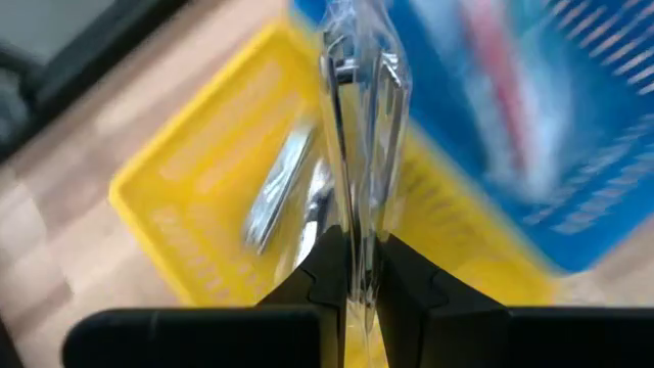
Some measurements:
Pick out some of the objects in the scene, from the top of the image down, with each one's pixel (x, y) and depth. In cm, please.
- blue plastic basket: [608, 45]; 16.2 cm
- yellow plastic basket: [187, 196]; 17.7 cm

